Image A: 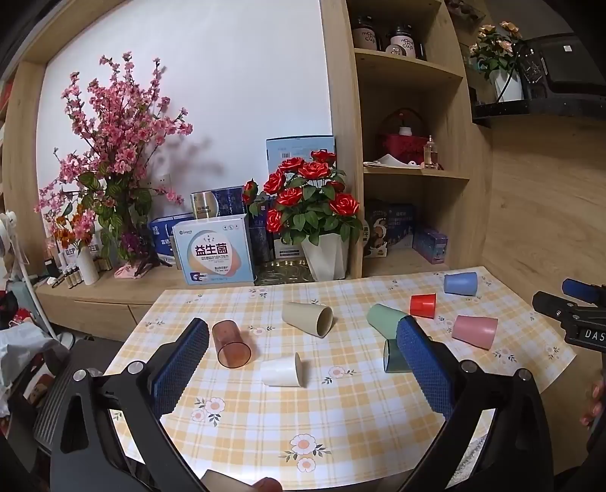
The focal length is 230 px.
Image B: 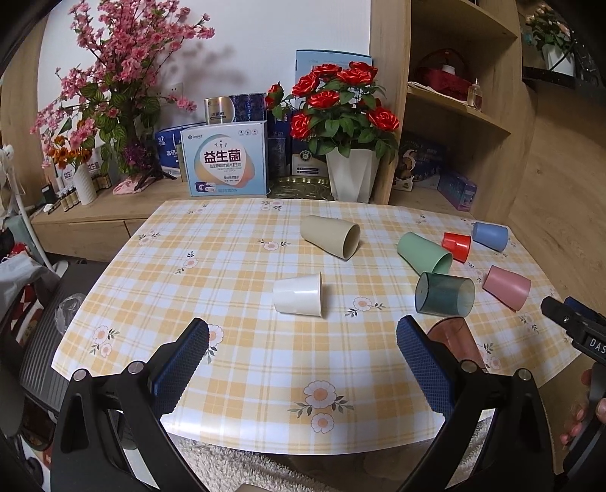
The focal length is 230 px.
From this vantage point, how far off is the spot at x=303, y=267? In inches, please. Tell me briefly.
16.8in from the camera.
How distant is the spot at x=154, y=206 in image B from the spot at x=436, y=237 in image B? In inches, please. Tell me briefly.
Roughly 35.0in.
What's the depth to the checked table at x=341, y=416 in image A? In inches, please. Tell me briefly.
12.2in or so.
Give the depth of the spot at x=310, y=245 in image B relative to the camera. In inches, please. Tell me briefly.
Around 19.0in.
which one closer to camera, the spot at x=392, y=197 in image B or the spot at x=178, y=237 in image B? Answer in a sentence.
The spot at x=178, y=237 in image B is nearer the lens.
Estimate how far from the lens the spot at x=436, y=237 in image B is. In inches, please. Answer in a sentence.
That's 21.0in.
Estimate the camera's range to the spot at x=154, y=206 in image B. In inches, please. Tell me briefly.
Close to 27.1in.
